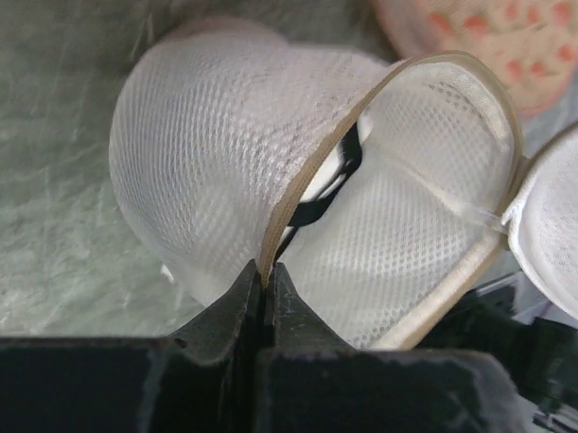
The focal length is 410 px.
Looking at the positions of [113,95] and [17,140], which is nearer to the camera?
[17,140]

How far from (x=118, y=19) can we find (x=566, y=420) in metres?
0.858

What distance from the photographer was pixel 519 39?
419 millimetres

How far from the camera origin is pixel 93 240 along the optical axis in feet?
0.823

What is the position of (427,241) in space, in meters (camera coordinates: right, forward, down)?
(0.076, 0.226, 0.014)

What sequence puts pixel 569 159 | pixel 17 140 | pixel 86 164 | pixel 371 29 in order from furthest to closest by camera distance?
pixel 371 29 → pixel 86 164 → pixel 17 140 → pixel 569 159

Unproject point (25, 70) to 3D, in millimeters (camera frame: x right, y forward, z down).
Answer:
(-141, 216, -78)

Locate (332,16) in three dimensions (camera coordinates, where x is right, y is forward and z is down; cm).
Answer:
(3.4, 32.0, -15.7)

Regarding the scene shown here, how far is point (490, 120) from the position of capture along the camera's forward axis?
196 millimetres

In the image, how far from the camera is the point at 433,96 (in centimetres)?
19.5

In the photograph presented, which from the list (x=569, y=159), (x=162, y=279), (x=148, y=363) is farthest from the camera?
(x=162, y=279)

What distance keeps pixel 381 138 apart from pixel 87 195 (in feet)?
0.579

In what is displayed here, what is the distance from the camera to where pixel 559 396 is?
391mm

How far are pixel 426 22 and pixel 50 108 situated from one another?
0.933ft

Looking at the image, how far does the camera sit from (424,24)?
0.330 meters

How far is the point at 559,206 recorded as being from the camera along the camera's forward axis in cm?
19.8

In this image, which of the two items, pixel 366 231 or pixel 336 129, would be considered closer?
pixel 336 129

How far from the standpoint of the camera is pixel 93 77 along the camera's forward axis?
23.5 centimetres

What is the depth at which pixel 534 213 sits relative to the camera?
205 mm

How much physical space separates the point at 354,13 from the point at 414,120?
0.549ft

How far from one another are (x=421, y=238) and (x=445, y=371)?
0.668 feet

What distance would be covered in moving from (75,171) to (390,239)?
18.7cm

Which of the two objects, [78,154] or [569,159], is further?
[78,154]
